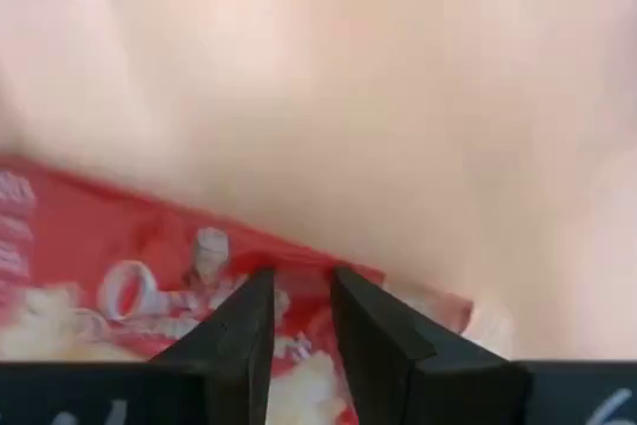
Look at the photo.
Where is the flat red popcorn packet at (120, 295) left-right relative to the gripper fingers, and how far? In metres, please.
About 0.053 m to the left, I think.
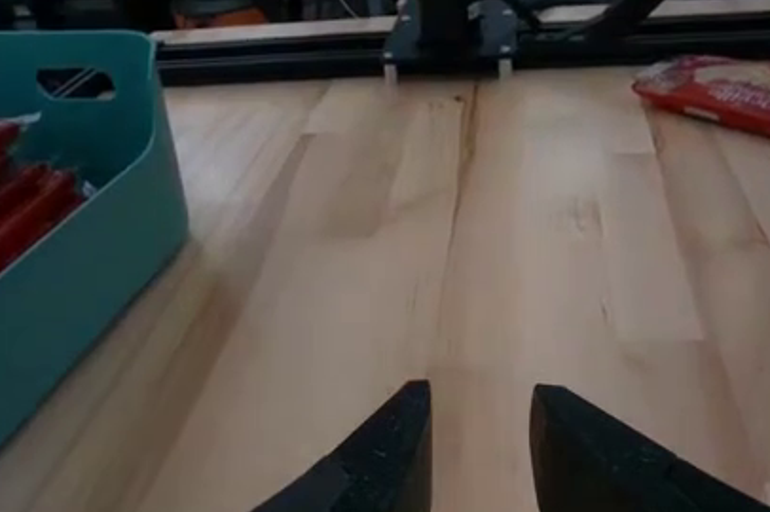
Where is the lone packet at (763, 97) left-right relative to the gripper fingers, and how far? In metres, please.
About 0.231 m to the right, I think.
